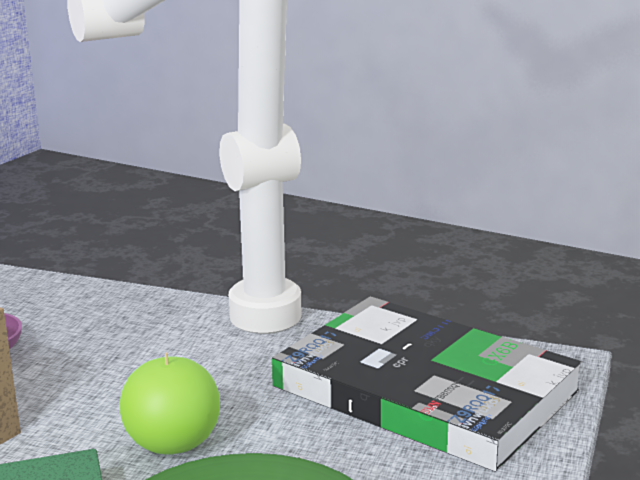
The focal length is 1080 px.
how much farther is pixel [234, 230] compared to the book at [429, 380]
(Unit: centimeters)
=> 270.8 cm.
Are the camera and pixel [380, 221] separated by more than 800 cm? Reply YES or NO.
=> NO.
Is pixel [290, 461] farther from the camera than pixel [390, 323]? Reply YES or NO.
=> NO.
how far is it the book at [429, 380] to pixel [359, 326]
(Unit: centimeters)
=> 12.0 cm.
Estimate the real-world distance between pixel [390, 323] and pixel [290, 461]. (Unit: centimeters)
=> 24.1 cm.
